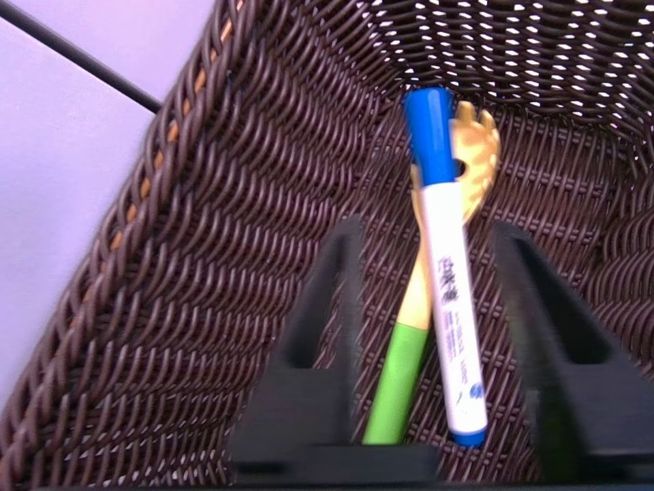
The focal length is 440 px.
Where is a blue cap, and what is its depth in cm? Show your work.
Pixel: (428, 101)
Edges: (427, 89), (432, 184)
Span in the image = √((432 - 427)² + (184 - 89)²) = 95 px
Real span ≈ 3.7 cm
Distance from the camera = focal length · real span / span in the image = 440 · 3.7 / 95 = 17.1 cm
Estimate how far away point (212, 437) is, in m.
0.213
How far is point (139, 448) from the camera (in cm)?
17.9
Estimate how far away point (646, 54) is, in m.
0.163
